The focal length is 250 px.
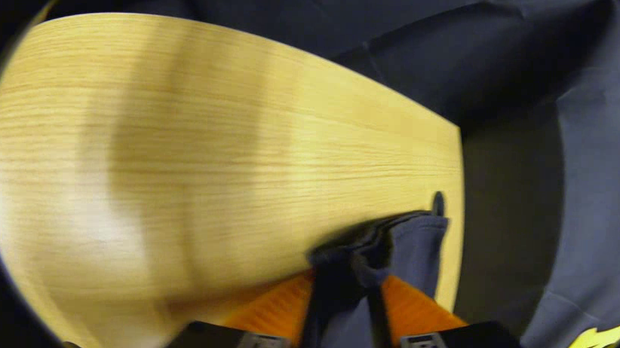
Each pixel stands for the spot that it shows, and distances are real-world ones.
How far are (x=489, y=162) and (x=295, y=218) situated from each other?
0.365 metres

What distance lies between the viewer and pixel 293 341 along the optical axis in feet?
0.223

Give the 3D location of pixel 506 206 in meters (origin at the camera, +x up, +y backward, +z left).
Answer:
(-0.062, -0.297, -0.319)

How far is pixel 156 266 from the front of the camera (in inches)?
4.36

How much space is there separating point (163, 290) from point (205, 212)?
2.51 inches

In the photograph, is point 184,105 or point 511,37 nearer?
point 184,105

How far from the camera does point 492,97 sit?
0.326 m

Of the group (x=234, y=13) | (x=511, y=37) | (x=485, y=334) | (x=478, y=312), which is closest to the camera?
(x=485, y=334)

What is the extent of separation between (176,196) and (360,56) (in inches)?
17.21

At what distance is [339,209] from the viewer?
0.648 ft

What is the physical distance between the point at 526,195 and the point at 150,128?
0.460m

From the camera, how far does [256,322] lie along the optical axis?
0.084m

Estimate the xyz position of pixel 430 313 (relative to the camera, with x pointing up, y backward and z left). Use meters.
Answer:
(-0.071, -0.080, -0.050)

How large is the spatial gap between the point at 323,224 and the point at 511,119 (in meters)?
0.371

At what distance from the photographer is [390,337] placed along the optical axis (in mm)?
69

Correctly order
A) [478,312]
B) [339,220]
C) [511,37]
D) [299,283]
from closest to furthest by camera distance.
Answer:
[299,283]
[339,220]
[511,37]
[478,312]

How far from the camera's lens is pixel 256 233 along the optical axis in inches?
6.00

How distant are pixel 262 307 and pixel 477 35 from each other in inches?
19.80

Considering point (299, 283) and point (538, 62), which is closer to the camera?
point (299, 283)

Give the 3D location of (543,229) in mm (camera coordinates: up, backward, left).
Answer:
(-99, -233, -355)

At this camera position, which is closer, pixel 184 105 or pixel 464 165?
pixel 184 105

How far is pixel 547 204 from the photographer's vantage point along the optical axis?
232mm
